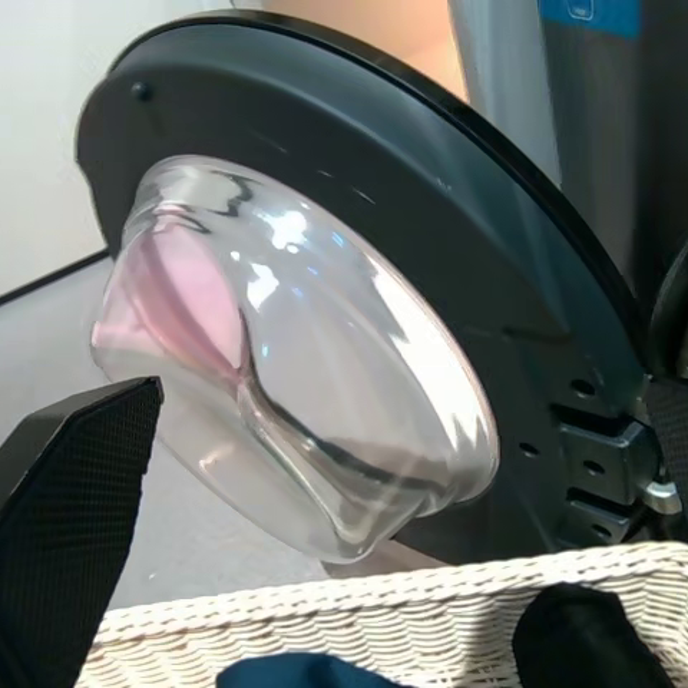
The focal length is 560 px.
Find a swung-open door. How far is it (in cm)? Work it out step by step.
Pixel: (328, 330)
Opposite edges: (345, 39), (387, 534)
Apparent span = √((387 - 345)² + (534 - 39)²) = 497 px
True span ≈ 25.2 cm
Distance = focal length × true span / apparent span = 560 × 25.2 / 497 = 28.4 cm
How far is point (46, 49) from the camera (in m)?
1.428
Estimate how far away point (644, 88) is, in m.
0.182
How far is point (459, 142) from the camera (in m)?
0.218
